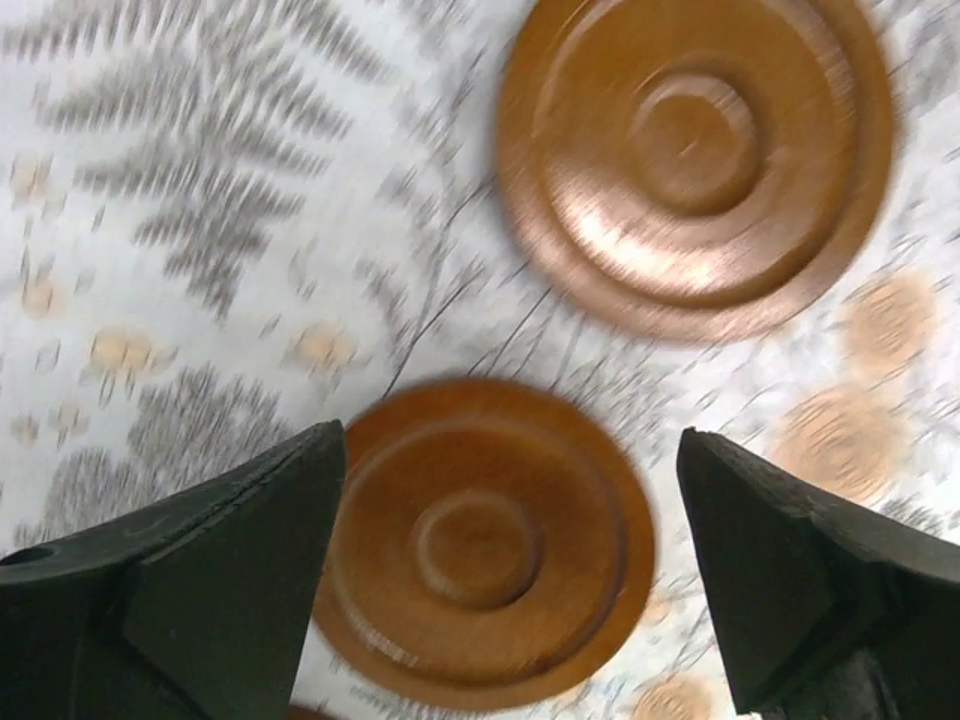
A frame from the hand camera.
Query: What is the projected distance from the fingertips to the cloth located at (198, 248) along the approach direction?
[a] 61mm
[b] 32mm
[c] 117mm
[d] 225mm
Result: [a] 61mm
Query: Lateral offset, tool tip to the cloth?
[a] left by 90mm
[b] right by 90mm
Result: [a] left by 90mm
